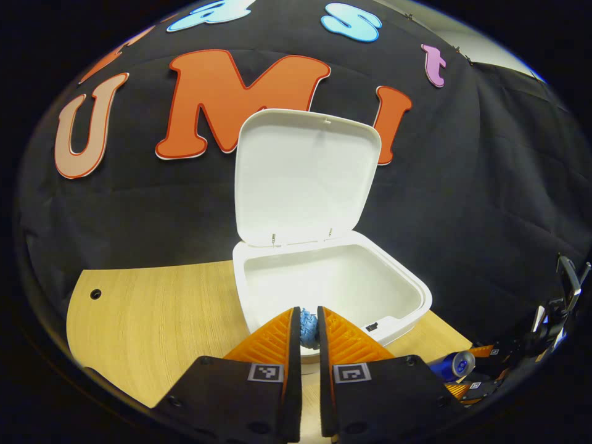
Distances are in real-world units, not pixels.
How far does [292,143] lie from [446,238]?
0.67 metres

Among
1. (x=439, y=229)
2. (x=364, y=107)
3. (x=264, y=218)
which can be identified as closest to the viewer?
(x=264, y=218)

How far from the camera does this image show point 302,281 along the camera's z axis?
0.34m

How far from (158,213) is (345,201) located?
45.5 cm

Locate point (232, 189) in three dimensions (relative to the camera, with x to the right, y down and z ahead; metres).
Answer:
(-0.160, -0.093, 0.474)

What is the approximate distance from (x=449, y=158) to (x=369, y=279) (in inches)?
24.03

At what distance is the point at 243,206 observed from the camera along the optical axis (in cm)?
24.1

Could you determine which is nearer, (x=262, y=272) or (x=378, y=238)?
(x=262, y=272)

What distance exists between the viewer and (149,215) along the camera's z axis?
16.30 inches

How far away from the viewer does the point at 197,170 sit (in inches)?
16.32

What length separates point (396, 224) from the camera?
74.6cm

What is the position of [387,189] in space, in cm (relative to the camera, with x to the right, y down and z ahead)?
(32.8, -13.7, 64.8)

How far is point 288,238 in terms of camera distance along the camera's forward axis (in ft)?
0.95

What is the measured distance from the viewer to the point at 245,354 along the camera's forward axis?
77 mm

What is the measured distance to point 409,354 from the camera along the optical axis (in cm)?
30.6

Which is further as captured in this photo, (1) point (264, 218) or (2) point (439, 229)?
(2) point (439, 229)

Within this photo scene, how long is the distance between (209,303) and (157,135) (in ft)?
1.57
